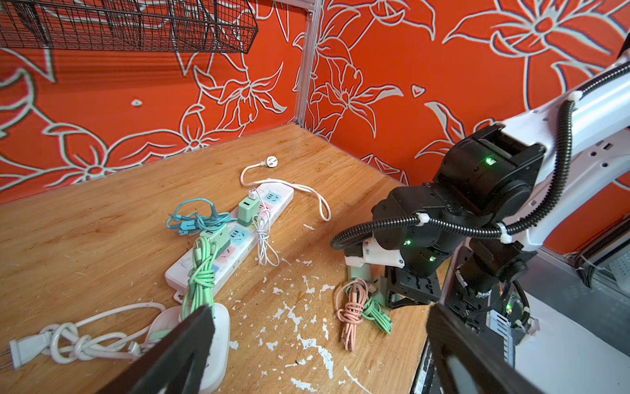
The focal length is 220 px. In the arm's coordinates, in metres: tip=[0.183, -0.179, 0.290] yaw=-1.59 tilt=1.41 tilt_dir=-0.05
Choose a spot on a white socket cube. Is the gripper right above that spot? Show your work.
White socket cube: at (221, 323)
Going straight down, the gripper lands: below the image
Error right in the image ≈ -0.092 m
Error up in the image ≈ 0.102 m
Image right, in the arm's axes = (cos(yaw), sin(yaw)) = (cos(-1.59), sin(-1.59)) = (-0.019, -1.000)
Image up, in the arm's axes = (-sin(yaw), cos(yaw)) = (1.000, -0.019)
Move = error right * image right + error up * image up = -0.092 * (-0.019, -1.000) + 0.102 * (1.000, -0.019) = (0.104, 0.090) m
New position = tip + move = (0.183, -0.179) + (0.104, 0.090) = (0.287, -0.089) m
Distance to move = sqrt(0.104^2 + 0.090^2) = 0.138 m
Lined up (within 0.02 m)? 0.138 >= 0.02, so no
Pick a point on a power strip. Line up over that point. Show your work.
Power strip: at (238, 254)
Going straight down, the gripper lands: below the image
Error right in the image ≈ -0.100 m
Error up in the image ≈ 0.212 m
Image right, in the arm's axes = (cos(yaw), sin(yaw)) = (cos(-1.59), sin(-1.59)) = (-0.019, -1.000)
Image up, in the arm's axes = (-sin(yaw), cos(yaw)) = (1.000, -0.019)
Move = error right * image right + error up * image up = -0.100 * (-0.019, -1.000) + 0.212 * (1.000, -0.019) = (0.214, 0.096) m
New position = tip + move = (0.183, -0.179) + (0.214, 0.096) = (0.397, -0.083) m
Distance to move = sqrt(0.214^2 + 0.096^2) = 0.235 m
Lined up already (within 0.02 m)? 0.235 >= 0.02, so no
